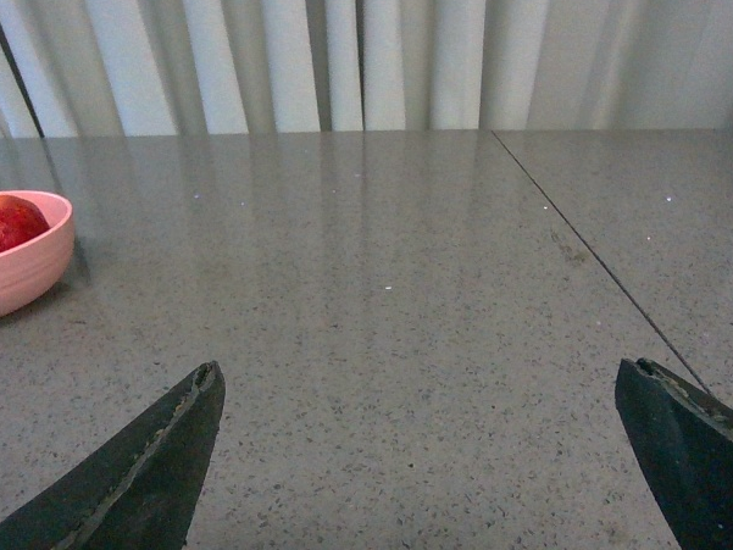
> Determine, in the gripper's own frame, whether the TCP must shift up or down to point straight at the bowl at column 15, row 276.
Go down.
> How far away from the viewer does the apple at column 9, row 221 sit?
Roughly 323 millimetres from the viewpoint.
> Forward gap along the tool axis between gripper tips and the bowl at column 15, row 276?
About 176 millimetres along the axis.
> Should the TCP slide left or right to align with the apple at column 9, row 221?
I'd say left.
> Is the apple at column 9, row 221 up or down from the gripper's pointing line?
It's down in the gripper's frame.
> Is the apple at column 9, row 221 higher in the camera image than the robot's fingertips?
Yes.
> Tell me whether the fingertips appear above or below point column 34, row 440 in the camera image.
The fingertips appear above point column 34, row 440 in the camera image.
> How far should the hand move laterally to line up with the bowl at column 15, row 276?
Something like 226 millimetres left.
